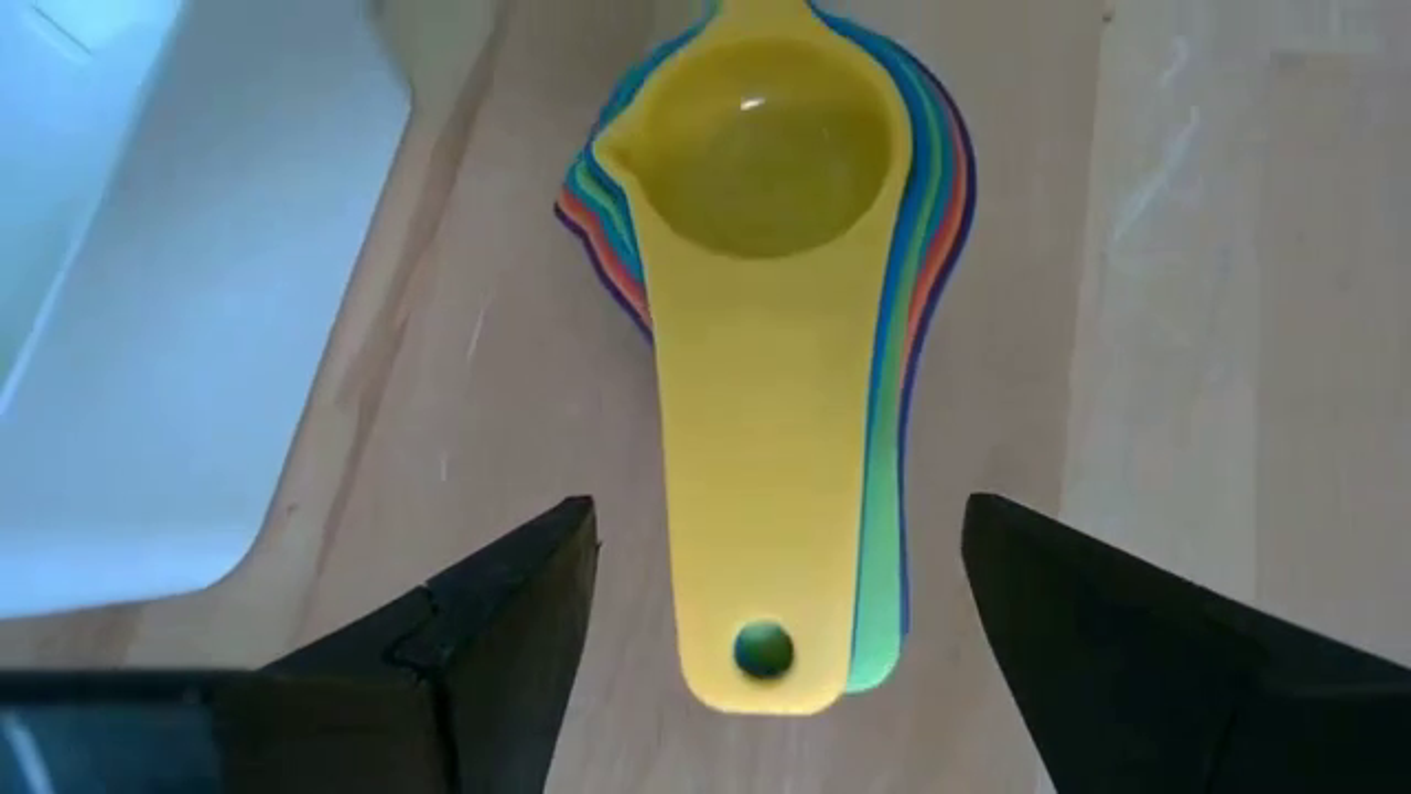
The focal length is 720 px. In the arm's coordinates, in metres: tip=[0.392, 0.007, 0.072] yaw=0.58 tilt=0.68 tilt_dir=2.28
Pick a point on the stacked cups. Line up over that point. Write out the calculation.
Stacked cups: pixel (770, 263)
Where the gripper would land: (777, 531)
Gap right in the image ≈ 0.000 m
Gap up in the image ≈ 0.046 m
Image right, in the arm's axes = (cos(yaw), sin(yaw)) = (cos(0.58), sin(0.58)) = (0.836, 0.548)
Image up, in the arm's axes = (-sin(yaw), cos(yaw)) = (-0.548, 0.836)
Move = gap right * image right + gap up * image up = 0.000 * (0.836, 0.548) + 0.046 * (-0.548, 0.836) = (-0.025, 0.038) m
Target = tip + move = (0.392, 0.007) + (-0.025, 0.038) = (0.367, 0.045) m
Length of the move = sqrt((-0.025)^2 + 0.038^2) = 0.045 m
Lined up already (within 0.02 m)? 0.045 >= 0.02, so no
